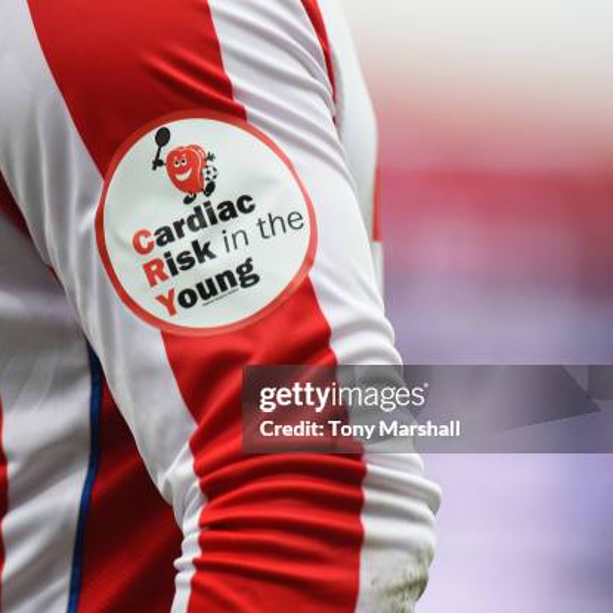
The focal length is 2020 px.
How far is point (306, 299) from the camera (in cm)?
79.3
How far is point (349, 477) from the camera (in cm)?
78.6
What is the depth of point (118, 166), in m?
0.814
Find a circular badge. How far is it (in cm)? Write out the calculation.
Pixel: (203, 223)
Edges: (161, 120), (247, 324)
Apparent size = √((247 − 161)² + (324 − 120)²) = 221 px
Real size ≈ 8.8 cm
Depth = focal length × real size / apparent size = 2020 × 8.8 / 221 = 80.4 cm
